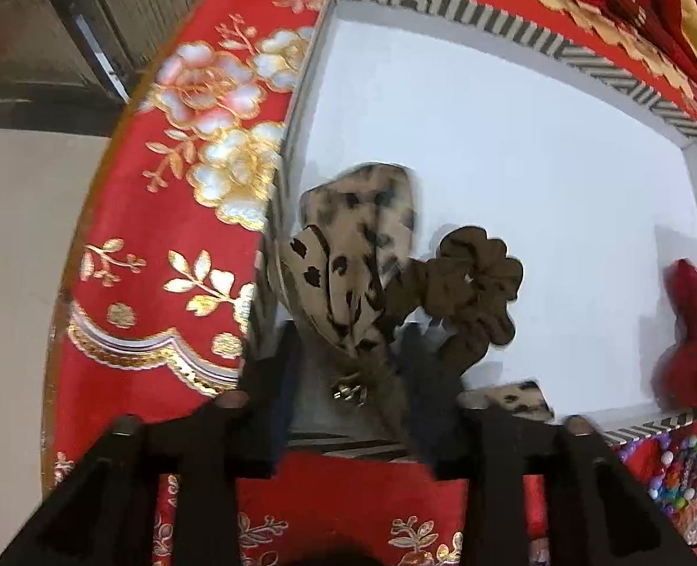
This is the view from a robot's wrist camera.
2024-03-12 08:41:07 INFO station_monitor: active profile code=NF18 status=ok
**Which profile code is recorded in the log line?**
The recorded profile code is NF18.

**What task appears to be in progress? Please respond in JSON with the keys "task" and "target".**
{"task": "picking up or placing a fabric accessory in a box", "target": "spotted beige and brown fabric item"}

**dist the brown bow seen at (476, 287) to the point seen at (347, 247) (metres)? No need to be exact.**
0.06m.

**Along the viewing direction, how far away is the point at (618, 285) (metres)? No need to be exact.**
0.17m.

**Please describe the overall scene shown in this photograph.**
A shallow white box with a striped rim rests on a red cloth decorated with gold and pale floral designs. Inside it are a spotted beige fabric item, a gathered brown fabric item and a red object near the right edge. Dark gripper fingers extend into view from the bottom, and colourful beads are visible at the lower right.

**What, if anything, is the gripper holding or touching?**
The gripper's fingers are positioned around the spotted and brown fabric item, although firm contact is not clearly visible.

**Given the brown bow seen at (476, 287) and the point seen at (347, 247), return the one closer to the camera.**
The point seen at (347, 247).

